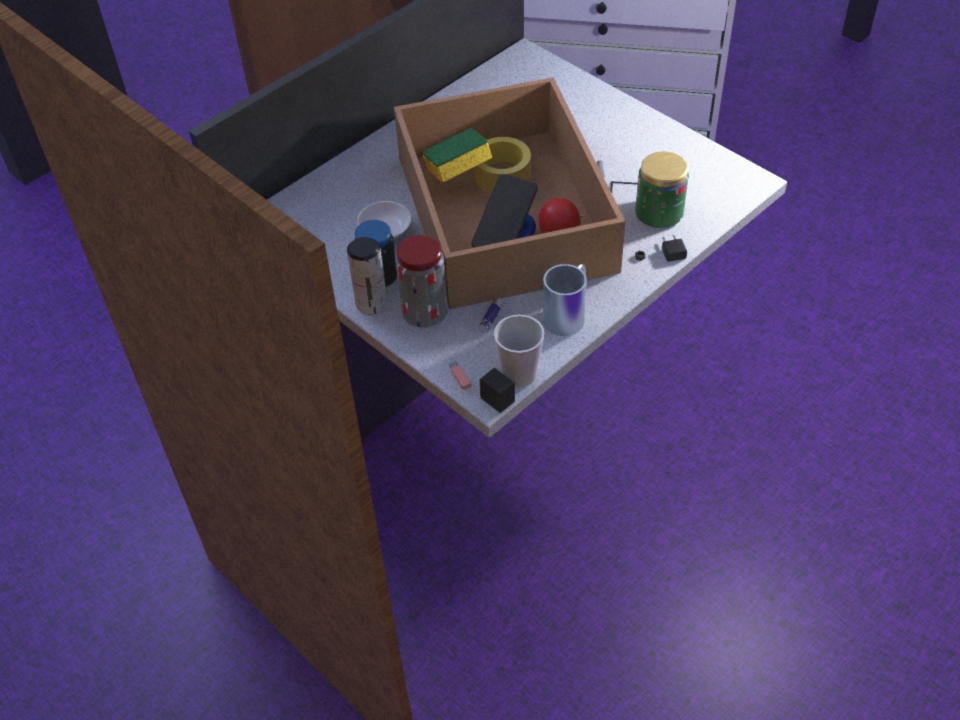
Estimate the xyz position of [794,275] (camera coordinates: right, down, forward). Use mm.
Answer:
(848, -228, 3172)

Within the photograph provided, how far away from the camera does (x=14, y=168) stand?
348.3 cm

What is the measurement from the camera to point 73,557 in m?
2.675

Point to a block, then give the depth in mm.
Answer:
(497, 390), 1776 mm

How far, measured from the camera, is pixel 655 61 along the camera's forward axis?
3.211 m

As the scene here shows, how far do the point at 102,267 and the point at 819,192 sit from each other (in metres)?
2.200

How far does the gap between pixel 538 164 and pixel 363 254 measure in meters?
0.479

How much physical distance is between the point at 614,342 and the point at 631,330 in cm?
6.2

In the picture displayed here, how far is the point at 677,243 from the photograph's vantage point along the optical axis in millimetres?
2009

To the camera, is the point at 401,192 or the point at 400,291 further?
the point at 401,192

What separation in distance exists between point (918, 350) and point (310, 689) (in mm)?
1717

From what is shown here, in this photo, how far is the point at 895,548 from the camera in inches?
103.21

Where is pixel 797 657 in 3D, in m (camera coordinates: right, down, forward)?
(0.664, 0.623, 2.462)

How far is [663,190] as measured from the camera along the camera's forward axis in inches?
78.36

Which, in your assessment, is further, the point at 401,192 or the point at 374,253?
the point at 401,192

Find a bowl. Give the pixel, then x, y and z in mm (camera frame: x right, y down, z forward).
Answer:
(387, 214), at (-165, -260, 2099)

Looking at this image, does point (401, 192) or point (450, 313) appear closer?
point (450, 313)

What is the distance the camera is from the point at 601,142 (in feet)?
7.277

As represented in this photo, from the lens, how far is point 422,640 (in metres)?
2.514
